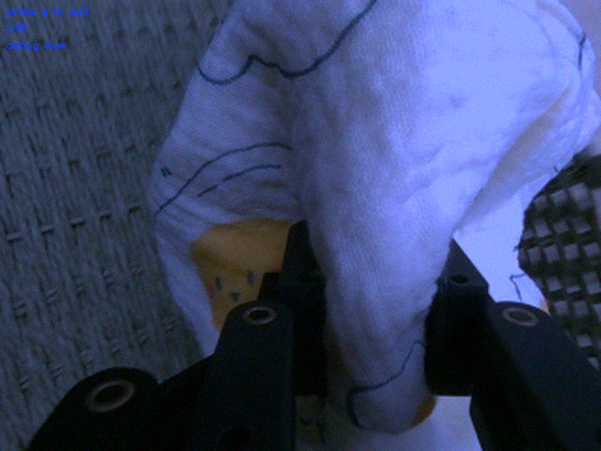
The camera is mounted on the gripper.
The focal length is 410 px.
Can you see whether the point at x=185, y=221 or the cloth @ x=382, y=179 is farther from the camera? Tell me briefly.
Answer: Probably the point at x=185, y=221.
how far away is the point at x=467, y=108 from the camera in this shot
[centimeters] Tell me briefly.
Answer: Somewhere near 7.4 centimetres.
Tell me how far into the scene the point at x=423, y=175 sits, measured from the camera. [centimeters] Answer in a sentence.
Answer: I'd say 7.3 centimetres.
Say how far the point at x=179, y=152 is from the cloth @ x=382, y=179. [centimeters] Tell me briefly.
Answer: 5.0 centimetres or so.
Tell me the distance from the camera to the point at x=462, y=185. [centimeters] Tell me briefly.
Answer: Somewhere near 7.7 centimetres.
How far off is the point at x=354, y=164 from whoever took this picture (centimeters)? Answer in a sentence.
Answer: That's 7.4 centimetres.
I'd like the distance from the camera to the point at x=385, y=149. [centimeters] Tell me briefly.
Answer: Maybe 7.2 centimetres.
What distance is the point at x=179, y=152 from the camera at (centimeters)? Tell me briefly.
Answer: 9.7 centimetres.
